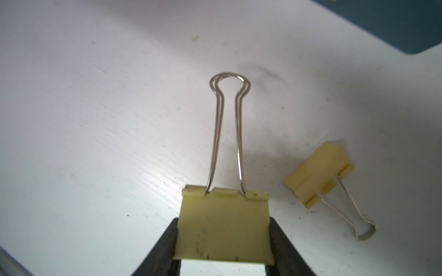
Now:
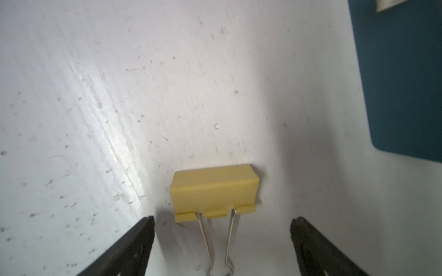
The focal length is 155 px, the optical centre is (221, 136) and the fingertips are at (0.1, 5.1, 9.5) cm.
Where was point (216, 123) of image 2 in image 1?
[285, 134]
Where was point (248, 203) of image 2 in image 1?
[346, 165]
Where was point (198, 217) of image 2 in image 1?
[319, 197]
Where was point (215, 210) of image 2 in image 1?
[328, 186]
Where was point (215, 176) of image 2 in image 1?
[310, 165]
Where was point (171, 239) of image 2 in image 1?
[311, 226]
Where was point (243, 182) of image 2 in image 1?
[330, 154]
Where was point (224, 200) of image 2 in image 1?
[327, 175]
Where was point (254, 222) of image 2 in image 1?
[361, 176]
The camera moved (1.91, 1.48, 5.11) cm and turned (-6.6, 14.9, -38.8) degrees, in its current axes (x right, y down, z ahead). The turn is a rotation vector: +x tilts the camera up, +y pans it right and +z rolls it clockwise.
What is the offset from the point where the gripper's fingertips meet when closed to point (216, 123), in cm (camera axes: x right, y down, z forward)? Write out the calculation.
In image 1: (285, 134)
Lens distortion: small
Corrected for the turn = (285, 134) rotated by (6.6, -14.9, 38.8) degrees = (238, 143)
Shift in x = 238 - 216 = 22 px
Pixels from centre = 238 - 221 = 17 px
Depth = (focal length × move right - pixels from centre × move ahead) / shift = (155 × 1.91 - 17 × 5.11) / 22 = (296.05 - 86.87) / 22 = 209.18 / 22 = 9.5 cm
Right of the camera = (x - centre x) × depth / focal length = (216 - 221) × 9.5 / 155 = -0.3 cm
Down from the camera = (y - centre y) × depth / focal length = (123 - 136) × 9.5 / 155 = -0.8 cm
Offset = (right, down, depth) - fingertips = (-0.3, -0.8, 9.5) - (0.1, 5.1, 9.5) = (-0.4, -5.9, 0.0) cm
Would closing now pinch that exact spot? no
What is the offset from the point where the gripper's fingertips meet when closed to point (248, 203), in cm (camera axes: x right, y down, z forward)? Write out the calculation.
In image 1: (346, 165)
Lens distortion: small, but non-square pixels can throw off triangulation
Estimated depth ≈ 9.6 cm
Right of the camera ≈ 1.7 cm
Down from the camera ≈ 3.9 cm
Offset = (right, down, depth) - fingertips = (1.7, 3.9, 9.6) - (0.1, 5.1, 9.5) = (1.6, -1.2, 0.1) cm
Would closing now pinch that exact spot? maybe
